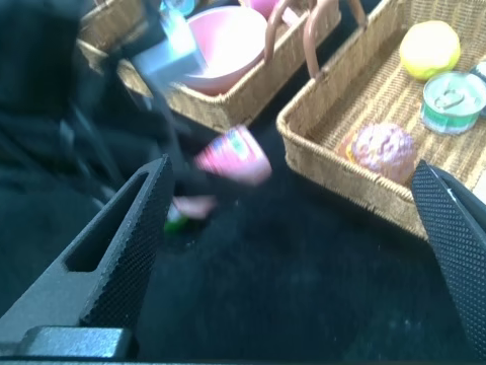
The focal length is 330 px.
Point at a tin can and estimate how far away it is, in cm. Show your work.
Location: (456, 90)
Opposite edges: (455, 72), (455, 133)
Apparent size = 133 - 72 = 61 px
True size ≈ 7.1 cm
Distance from the camera = focal length × true size / apparent size = 330 × 7.1 / 61 = 38.4 cm
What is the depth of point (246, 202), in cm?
39.8
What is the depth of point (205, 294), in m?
0.34
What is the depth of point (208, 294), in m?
0.34
